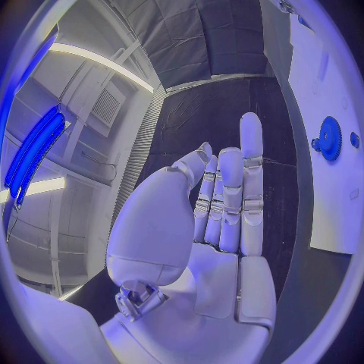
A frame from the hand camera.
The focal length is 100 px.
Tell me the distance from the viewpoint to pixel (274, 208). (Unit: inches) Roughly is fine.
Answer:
It's roughly 21 in from the lens.
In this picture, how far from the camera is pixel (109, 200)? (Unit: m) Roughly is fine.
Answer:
Approximately 1.43 m.
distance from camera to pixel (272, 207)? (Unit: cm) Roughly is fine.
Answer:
It's roughly 54 cm from the lens.
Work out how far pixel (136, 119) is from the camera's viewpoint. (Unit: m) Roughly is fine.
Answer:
It's roughly 1.67 m from the lens.
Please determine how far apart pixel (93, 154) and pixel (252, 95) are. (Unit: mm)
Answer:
I'd say 2504 mm.
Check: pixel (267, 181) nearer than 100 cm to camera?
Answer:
yes
